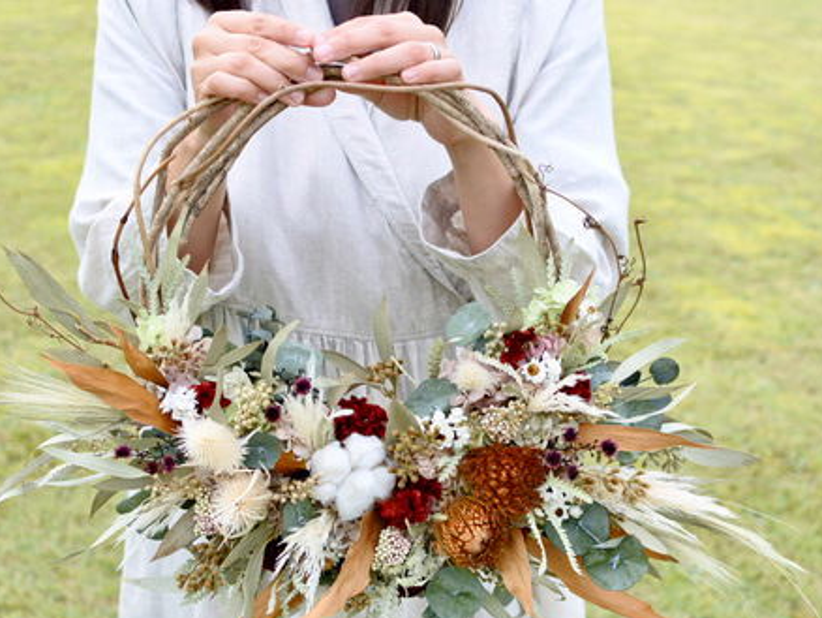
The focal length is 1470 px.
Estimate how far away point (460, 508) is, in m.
0.902
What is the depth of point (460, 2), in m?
1.109
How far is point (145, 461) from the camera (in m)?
0.910
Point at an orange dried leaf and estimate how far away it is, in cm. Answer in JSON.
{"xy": [595, 590], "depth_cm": 92.3}
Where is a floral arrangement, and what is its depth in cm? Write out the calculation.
Location: (370, 434)
Edges: (10, 372), (798, 570)
Apparent size = sqrt((798 - 10)^2 + (570 - 372)^2) = 812 px
Actual size: about 50.9 cm
Distance from the camera = focal length * actual size / apparent size = 1470 * 50.9 / 812 = 92.1 cm
